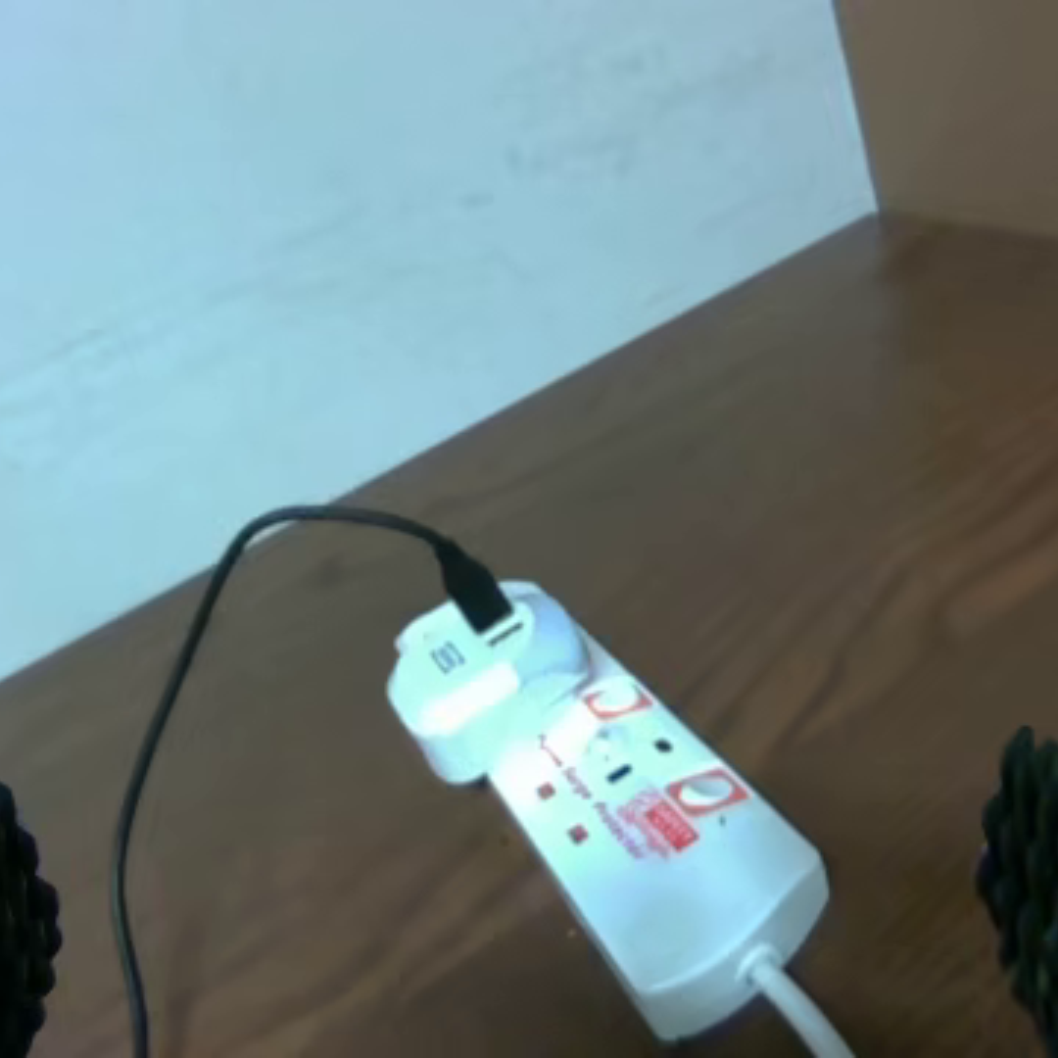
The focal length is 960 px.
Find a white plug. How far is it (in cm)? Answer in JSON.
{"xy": [686, 868], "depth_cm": 26.9}
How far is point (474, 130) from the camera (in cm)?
56.6
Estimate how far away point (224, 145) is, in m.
0.518
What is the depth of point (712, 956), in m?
0.247
